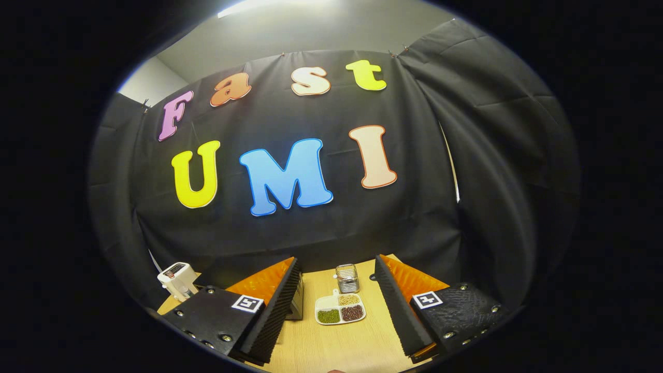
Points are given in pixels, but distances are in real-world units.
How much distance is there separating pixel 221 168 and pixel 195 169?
150 mm

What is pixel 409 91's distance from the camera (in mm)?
684

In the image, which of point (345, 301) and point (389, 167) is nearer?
point (345, 301)

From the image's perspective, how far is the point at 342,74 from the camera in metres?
0.677

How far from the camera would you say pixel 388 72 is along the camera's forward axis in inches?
27.63

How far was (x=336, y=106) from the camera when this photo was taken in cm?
66.9

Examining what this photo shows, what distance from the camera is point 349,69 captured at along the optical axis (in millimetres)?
682

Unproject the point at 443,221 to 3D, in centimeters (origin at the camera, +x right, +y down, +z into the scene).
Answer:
(57.2, 18.3, 70.7)

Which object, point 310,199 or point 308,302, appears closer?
point 308,302

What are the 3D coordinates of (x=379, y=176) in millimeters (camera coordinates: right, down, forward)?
(201, -66, 692)

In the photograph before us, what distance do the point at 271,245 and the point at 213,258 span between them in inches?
12.42

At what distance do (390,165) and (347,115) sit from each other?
0.318m

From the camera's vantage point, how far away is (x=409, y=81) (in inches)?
26.68

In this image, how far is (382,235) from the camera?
70.2 centimetres

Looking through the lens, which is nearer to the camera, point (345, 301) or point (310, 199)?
point (345, 301)

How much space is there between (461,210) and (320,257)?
74.7 cm

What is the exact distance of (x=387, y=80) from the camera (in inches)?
27.66
